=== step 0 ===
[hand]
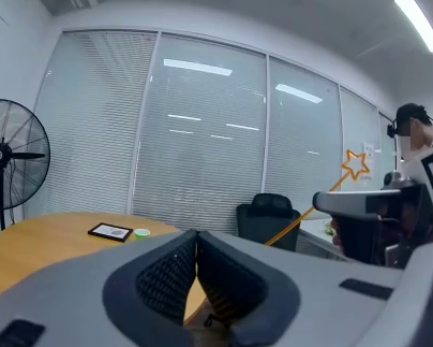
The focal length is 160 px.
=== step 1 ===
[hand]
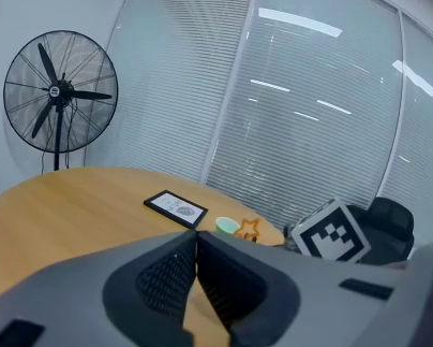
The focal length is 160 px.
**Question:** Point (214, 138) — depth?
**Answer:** About 0.92 metres

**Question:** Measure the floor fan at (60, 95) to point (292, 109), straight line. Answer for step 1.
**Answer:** About 1.36 metres

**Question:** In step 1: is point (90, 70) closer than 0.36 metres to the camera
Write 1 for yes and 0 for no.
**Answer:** 0

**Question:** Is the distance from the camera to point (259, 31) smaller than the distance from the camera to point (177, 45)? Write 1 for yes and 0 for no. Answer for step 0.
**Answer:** 0

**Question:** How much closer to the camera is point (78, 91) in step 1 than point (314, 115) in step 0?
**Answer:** 0.86 metres

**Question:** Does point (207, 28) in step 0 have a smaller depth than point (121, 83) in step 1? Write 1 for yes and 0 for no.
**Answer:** 0

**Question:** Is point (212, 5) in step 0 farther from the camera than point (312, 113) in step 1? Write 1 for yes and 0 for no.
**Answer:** 1

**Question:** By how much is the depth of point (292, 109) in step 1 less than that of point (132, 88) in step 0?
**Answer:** 0.28 metres

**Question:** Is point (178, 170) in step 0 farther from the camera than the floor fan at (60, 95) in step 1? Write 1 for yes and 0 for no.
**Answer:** 1

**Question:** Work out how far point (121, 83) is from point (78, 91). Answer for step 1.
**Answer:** About 0.33 metres

